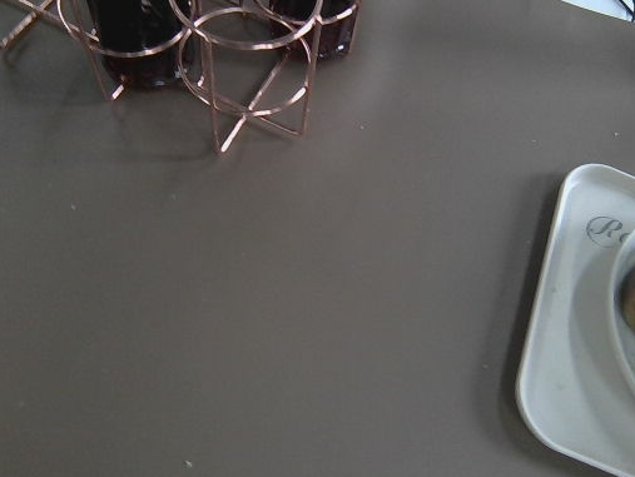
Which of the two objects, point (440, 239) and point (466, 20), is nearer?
point (440, 239)

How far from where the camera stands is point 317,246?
0.398 metres

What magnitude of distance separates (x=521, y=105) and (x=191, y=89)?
0.863 feet

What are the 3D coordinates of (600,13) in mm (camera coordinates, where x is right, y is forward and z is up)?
(262, 527, 209)

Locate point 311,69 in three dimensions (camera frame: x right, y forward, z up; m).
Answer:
(-0.004, 0.386, 0.112)

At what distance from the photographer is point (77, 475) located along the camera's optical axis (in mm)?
326

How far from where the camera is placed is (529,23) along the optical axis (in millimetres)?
509

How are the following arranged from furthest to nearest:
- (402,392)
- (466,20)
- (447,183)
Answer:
(466,20), (447,183), (402,392)

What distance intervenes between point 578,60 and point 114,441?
1.527ft

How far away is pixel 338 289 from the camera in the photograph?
1.269 ft

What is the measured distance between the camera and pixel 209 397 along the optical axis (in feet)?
1.150

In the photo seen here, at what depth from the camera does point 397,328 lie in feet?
1.249

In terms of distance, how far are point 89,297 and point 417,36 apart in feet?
1.077

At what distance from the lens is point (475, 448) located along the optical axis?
0.355 meters

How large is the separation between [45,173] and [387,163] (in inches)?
9.32

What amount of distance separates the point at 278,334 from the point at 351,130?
0.166 m

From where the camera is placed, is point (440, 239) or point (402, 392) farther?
point (440, 239)

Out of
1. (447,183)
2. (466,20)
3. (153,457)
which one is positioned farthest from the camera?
(466,20)

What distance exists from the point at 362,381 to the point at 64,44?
327 mm

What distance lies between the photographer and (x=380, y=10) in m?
0.493

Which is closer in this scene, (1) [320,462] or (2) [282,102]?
(1) [320,462]

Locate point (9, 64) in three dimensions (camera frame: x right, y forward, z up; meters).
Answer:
(-0.222, 0.427, 0.125)

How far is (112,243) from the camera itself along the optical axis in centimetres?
38.2
